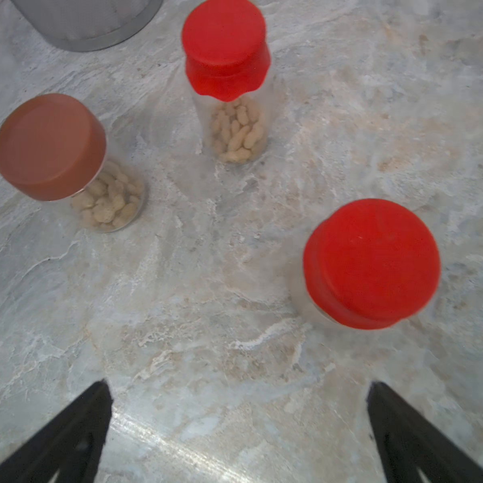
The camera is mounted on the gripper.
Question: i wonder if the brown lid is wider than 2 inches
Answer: yes

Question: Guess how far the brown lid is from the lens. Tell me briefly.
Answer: Around 8.5 inches.

